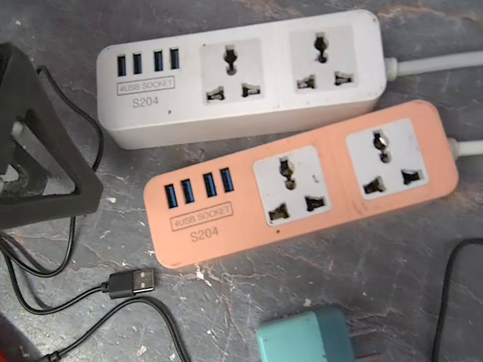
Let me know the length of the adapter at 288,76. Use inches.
6.2
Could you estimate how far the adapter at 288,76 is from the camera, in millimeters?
213
